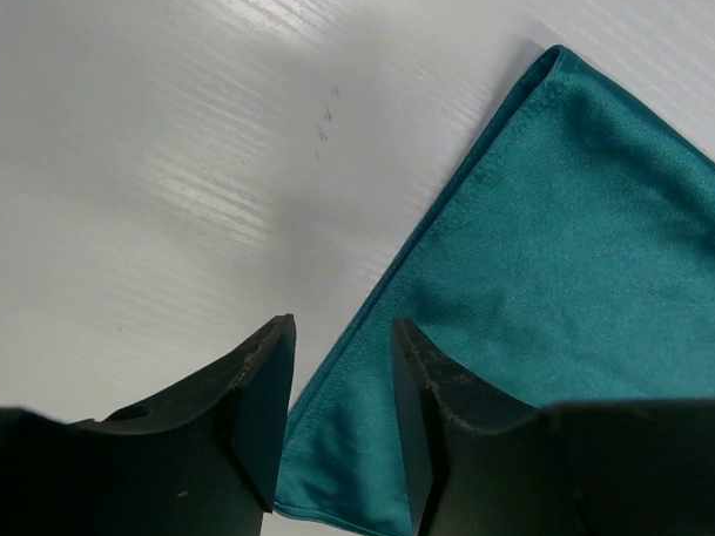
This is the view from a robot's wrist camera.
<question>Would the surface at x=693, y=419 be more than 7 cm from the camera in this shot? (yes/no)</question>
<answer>No</answer>
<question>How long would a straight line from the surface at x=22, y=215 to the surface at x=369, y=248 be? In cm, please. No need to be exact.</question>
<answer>About 13 cm</answer>
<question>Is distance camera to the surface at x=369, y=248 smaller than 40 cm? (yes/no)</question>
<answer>Yes</answer>
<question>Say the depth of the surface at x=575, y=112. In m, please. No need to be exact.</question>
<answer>About 0.17 m</answer>
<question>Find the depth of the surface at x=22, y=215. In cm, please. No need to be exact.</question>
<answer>About 17 cm</answer>
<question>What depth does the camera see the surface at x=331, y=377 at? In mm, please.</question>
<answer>About 211 mm</answer>
